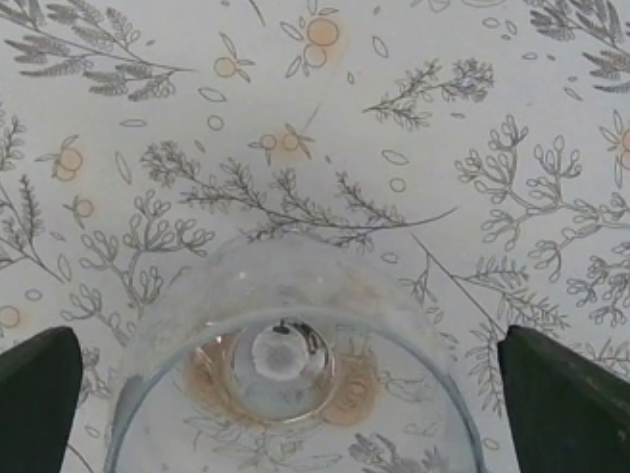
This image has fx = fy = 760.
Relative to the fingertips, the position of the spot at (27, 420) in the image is lower.
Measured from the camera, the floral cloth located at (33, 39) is 30.3 cm away.
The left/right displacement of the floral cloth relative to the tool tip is 10.5 cm left.
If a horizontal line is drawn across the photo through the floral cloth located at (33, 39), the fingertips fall below it.
